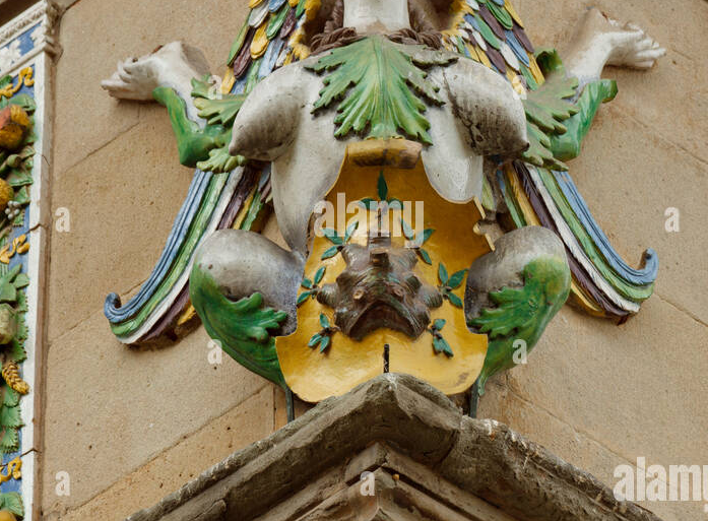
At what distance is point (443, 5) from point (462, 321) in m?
1.09

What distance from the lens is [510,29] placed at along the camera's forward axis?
628 inches

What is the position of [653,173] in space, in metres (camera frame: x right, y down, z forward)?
(0.62, -0.18, 16.37)

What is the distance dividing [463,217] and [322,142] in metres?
0.31

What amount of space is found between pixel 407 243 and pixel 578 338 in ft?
2.81

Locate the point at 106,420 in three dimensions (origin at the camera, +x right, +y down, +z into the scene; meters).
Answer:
(-0.50, 0.32, 15.87)

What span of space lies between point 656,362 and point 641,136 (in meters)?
0.72

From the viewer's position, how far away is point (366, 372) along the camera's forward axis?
14.7 meters

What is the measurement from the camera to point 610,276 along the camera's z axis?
51.9 feet

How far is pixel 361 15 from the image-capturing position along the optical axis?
50.7ft

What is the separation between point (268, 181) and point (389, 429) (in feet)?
3.89

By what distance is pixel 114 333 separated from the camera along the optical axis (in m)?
16.0

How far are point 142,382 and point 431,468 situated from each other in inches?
56.7

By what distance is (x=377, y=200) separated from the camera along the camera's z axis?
1496 cm

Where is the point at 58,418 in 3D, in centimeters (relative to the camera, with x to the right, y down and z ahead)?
(-60, 32, 1608)

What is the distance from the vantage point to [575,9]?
16.6 m

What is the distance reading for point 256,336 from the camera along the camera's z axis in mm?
14925

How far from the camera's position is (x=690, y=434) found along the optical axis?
15.8 m
